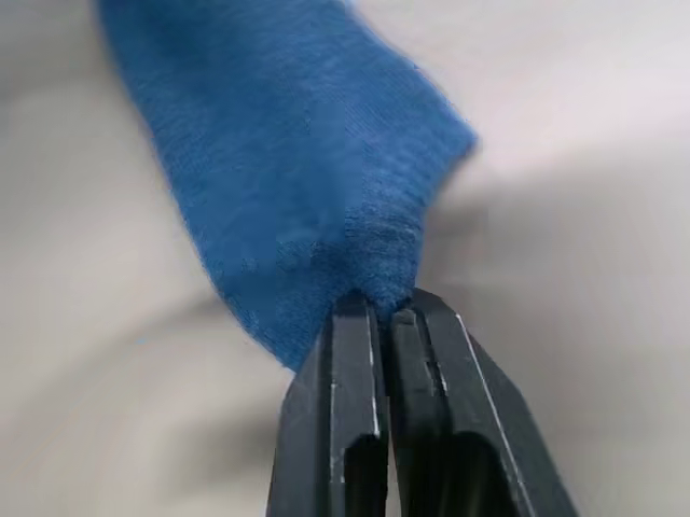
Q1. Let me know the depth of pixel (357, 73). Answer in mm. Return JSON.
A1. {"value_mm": 111}

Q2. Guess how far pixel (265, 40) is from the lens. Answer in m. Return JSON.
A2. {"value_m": 0.118}

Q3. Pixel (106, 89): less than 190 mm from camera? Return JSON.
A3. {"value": true}

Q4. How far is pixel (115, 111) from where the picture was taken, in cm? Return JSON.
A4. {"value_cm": 12.9}

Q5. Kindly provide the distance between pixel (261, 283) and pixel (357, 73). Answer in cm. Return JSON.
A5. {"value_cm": 6.0}

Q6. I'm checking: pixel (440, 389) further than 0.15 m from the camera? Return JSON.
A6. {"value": false}

